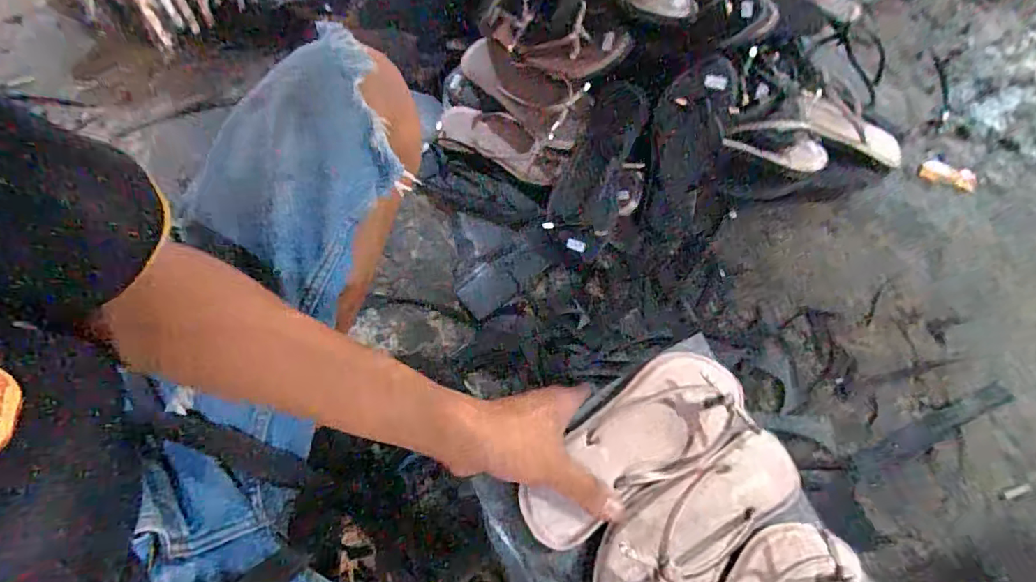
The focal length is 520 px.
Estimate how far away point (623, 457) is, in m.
0.412
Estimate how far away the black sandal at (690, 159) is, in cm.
69.9
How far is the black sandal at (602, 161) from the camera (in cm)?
72.5
